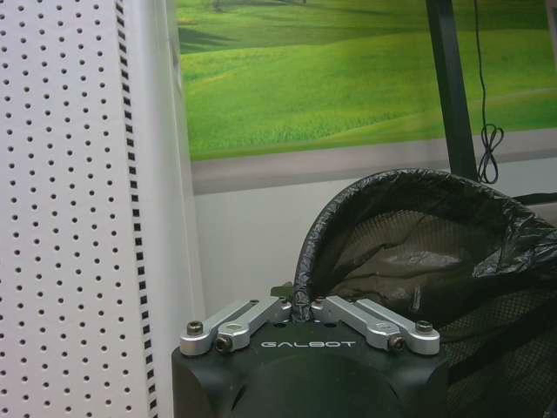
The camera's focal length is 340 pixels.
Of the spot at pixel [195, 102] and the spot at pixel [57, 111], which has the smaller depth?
The spot at pixel [57, 111].
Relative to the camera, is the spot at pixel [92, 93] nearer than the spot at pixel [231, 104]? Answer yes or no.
Yes.
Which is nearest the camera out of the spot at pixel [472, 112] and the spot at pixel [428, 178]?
The spot at pixel [428, 178].
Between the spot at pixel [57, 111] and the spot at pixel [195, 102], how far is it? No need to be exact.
546 mm.
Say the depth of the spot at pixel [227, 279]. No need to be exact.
814 mm.
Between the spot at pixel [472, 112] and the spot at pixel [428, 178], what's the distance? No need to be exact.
824 mm.
